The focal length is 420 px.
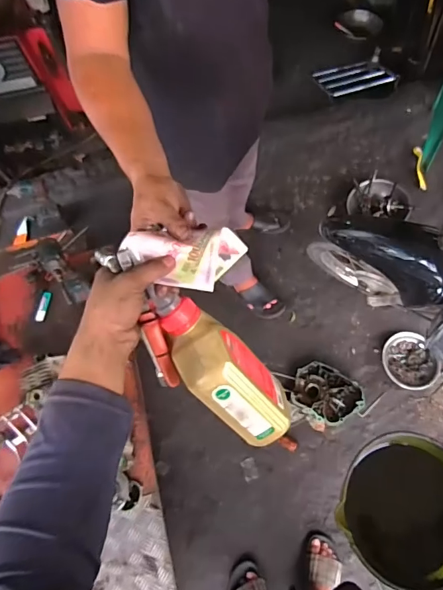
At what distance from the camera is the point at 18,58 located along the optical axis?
6.672 ft

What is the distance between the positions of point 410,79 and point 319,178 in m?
0.93

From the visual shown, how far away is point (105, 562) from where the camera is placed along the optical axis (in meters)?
1.22

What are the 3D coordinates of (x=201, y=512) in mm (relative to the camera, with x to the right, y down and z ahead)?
(-47, 701, 1377)

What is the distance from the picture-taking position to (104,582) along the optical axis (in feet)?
3.91

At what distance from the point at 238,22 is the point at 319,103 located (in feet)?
5.18

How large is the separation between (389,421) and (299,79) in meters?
1.84

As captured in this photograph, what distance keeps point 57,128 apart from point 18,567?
2301mm

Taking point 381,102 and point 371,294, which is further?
point 381,102

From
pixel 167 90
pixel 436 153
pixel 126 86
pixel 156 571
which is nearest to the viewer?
pixel 126 86

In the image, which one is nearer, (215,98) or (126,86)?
(126,86)

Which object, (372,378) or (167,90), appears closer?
(167,90)

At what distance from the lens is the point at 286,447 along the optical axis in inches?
54.43

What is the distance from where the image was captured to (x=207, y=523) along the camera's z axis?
4.472 feet

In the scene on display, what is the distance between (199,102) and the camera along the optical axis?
81.9 centimetres

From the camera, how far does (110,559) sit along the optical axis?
1.22m

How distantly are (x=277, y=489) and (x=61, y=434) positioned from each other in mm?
1134

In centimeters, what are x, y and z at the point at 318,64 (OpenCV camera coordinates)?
(58.4, -133.1, 238.3)

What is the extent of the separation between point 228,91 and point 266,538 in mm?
1265

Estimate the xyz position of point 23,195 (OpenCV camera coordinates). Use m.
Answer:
(-0.726, -0.379, 1.780)

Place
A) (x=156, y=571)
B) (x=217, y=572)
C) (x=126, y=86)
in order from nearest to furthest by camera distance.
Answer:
(x=126, y=86)
(x=156, y=571)
(x=217, y=572)

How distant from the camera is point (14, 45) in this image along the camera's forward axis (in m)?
2.00

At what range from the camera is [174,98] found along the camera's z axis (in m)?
0.79
